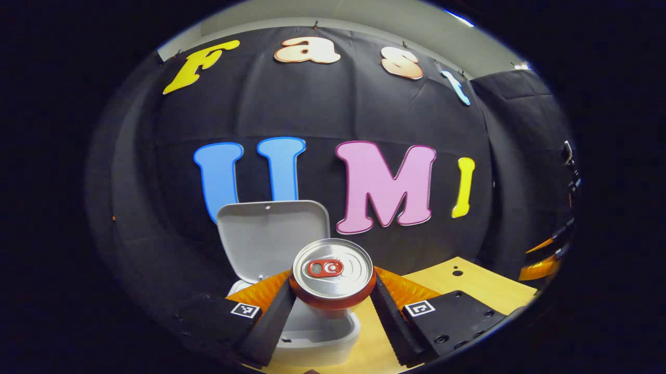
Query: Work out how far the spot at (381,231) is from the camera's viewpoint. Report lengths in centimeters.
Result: 53.3 centimeters
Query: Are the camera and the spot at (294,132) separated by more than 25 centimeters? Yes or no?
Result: yes
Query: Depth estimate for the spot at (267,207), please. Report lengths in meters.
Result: 0.255 meters
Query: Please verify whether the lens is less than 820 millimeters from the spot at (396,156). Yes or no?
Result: yes
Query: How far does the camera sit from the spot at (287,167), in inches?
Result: 17.3 inches
